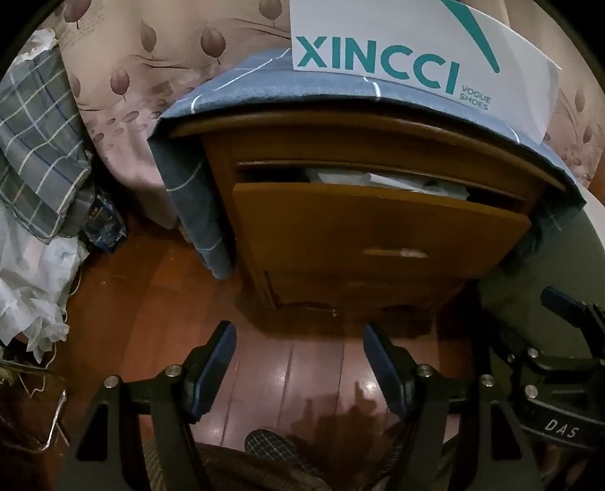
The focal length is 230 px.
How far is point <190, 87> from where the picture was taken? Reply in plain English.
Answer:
The image puts point <190, 87> at a depth of 44.3 centimeters.
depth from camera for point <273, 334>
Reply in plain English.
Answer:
The distance from the camera to point <273, 334> comes out to 55.4 centimeters.
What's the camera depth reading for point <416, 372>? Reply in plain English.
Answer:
Point <416, 372> sits 7.2 centimeters from the camera.
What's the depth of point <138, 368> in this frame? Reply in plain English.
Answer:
The z-distance from the camera to point <138, 368> is 48.7 centimeters.
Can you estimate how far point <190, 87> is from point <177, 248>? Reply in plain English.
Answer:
The straight-line distance between point <177, 248> and point <190, 87> is 51.3 centimeters.
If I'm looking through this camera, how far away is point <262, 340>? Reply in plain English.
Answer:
Seen from the camera, point <262, 340> lies at a depth of 54.7 centimeters.
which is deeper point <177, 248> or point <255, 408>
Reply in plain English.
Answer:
Of point <177, 248> and point <255, 408>, the more distant from the viewpoint is point <177, 248>.
